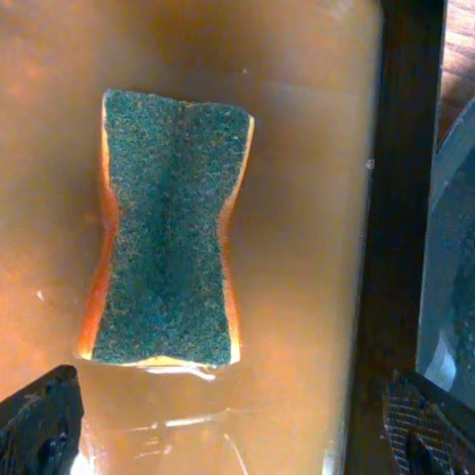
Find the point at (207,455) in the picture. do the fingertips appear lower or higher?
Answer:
The fingertips are higher in the picture.
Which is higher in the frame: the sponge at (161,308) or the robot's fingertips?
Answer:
In the frame, the sponge at (161,308) appears higher than the robot's fingertips.
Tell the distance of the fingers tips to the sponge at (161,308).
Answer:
48 millimeters away.
